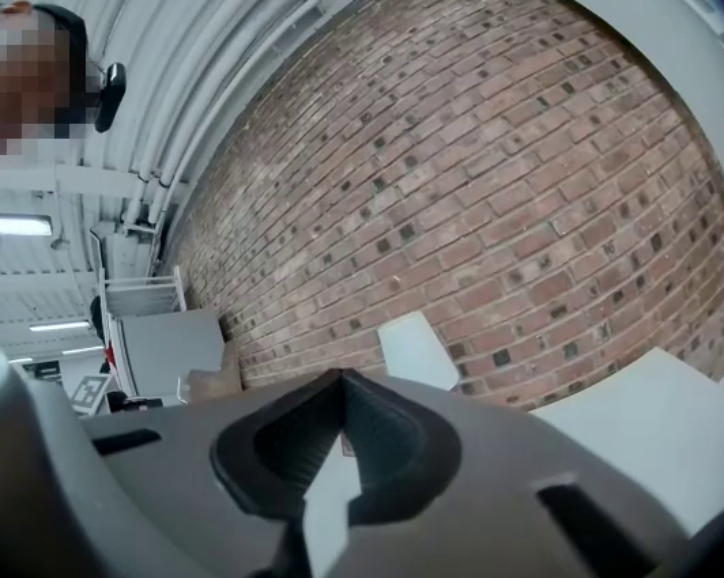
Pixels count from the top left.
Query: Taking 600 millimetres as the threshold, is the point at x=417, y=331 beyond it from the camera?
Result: no
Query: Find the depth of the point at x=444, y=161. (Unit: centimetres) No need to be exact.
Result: 48 centimetres
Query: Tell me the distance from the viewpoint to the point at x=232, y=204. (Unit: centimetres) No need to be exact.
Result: 95 centimetres
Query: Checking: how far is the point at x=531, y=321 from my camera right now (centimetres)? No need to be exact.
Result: 44 centimetres
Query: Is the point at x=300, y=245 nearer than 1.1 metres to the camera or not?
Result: yes
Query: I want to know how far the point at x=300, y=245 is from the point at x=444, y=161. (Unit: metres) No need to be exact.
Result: 0.56 metres
